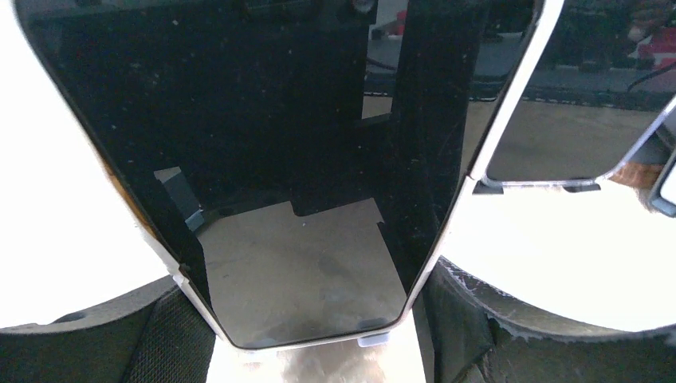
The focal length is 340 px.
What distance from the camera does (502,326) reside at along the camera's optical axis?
0.234 feet

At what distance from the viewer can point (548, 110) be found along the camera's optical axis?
14.8cm

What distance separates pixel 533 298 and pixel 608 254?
5.3cm

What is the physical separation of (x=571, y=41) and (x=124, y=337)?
166mm

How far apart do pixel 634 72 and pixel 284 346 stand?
0.174m

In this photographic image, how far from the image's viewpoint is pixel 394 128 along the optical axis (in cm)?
6.5

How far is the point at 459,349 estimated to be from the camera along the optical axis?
97mm

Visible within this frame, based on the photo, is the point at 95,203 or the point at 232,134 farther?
the point at 95,203

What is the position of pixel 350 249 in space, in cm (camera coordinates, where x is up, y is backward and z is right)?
(-1.4, -9.0, 0.2)

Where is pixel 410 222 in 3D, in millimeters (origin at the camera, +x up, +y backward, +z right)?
(-7, -84, 16)

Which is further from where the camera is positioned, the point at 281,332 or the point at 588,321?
the point at 588,321

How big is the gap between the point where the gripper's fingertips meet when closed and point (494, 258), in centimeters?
10.0

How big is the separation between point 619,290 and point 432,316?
133 mm

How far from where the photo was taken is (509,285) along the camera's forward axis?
7.22 inches

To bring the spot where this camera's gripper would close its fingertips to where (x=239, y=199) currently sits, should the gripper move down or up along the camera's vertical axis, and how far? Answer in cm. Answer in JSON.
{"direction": "up", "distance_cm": 2.4}

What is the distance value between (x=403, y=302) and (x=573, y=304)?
0.412ft

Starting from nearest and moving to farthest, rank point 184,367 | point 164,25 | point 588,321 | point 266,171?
point 164,25
point 266,171
point 184,367
point 588,321

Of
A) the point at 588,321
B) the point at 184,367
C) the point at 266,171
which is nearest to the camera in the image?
the point at 266,171

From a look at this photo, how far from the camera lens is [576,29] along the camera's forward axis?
12.2 centimetres

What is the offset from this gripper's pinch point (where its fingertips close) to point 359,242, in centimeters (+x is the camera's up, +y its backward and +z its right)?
(1.3, 6.0, 1.2)

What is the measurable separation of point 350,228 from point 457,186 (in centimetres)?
2.7

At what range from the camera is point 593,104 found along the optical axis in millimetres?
146

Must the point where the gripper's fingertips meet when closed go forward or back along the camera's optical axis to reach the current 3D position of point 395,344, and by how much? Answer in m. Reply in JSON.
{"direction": "forward", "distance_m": 0.023}

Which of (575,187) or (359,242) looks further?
(575,187)

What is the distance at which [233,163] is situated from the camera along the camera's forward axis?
6.7 centimetres

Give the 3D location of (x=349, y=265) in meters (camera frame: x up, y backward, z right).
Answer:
(-0.019, -0.095, 0.002)

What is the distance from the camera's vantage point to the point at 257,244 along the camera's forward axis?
0.085 meters
